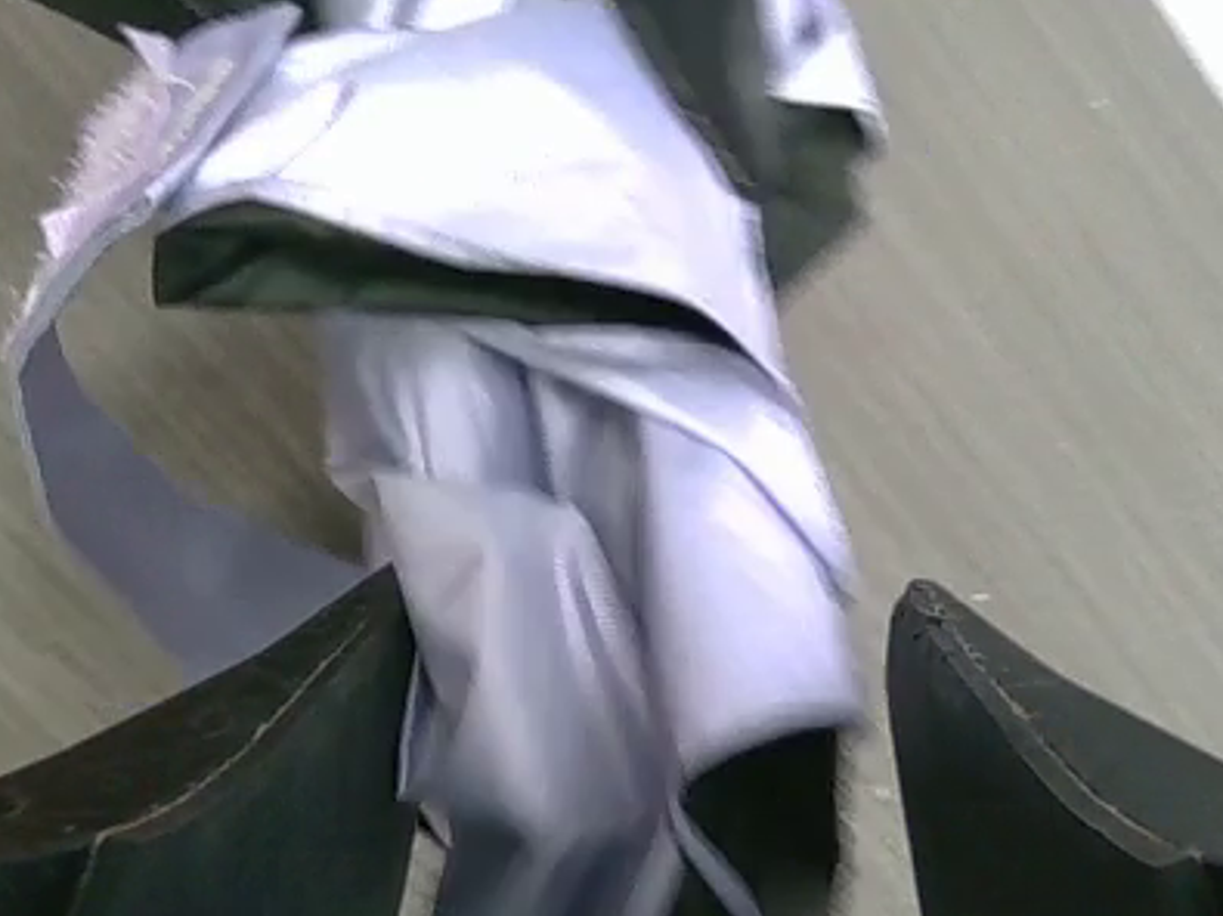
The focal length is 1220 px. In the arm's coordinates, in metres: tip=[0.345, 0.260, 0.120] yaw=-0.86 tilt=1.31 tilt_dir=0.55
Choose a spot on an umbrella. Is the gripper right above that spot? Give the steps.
Umbrella: pixel (462, 174)
Spot straight below the gripper: (660, 599)
Gap right in the picture ≈ -0.041 m
Gap up in the picture ≈ 0.030 m
Picture right, in the arm's axes = (cos(yaw), sin(yaw)) = (cos(-0.86), sin(-0.86)) = (0.652, -0.758)
Picture up, in the arm's axes = (-sin(yaw), cos(yaw)) = (0.758, 0.652)
Move = gap right × picture right + gap up × picture up = -0.041 × (0.652, -0.758) + 0.030 × (0.758, 0.652) = (-0.004, 0.051) m
Target = tip + move = (0.345, 0.260) + (-0.004, 0.051) = (0.341, 0.311) m
Length of the move = √((-0.004)² + 0.051²) = 0.051 m
Lined up (within 0.02 m)? 0.051 ≥ 0.02, so no
